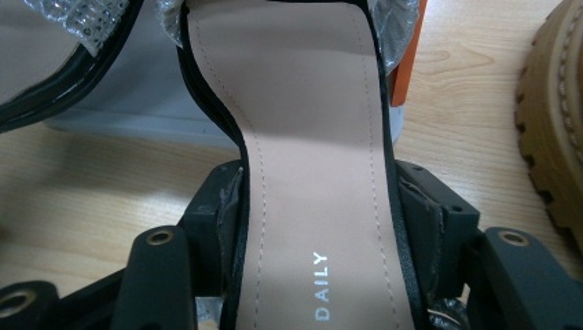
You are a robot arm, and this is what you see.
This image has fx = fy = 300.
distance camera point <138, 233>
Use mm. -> About 165 mm.
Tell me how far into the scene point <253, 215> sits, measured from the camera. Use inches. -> Point <253, 215> sits about 3.2 in away.
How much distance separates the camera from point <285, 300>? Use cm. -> Its depth is about 7.0 cm.
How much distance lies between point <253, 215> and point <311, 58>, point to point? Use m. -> That's roughly 0.054 m.
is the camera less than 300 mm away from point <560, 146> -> yes
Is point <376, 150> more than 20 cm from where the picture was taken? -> no
